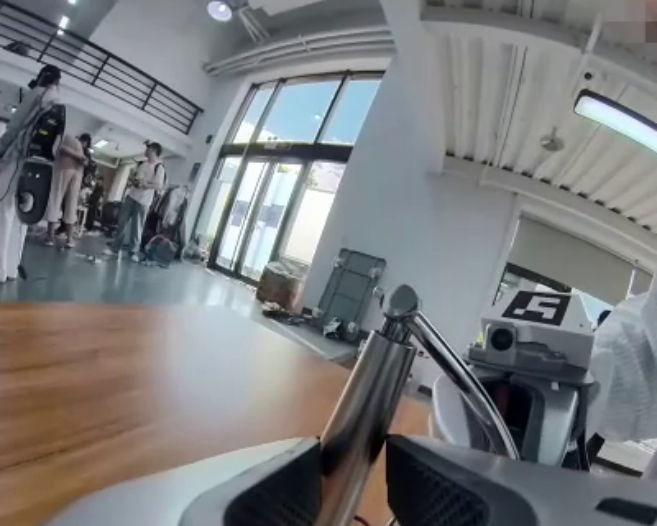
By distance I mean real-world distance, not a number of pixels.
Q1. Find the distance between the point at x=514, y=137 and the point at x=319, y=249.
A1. 8.8 ft

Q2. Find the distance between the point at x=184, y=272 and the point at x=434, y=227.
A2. 12.4 ft

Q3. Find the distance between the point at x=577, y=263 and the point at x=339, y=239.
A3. 10.3 ft

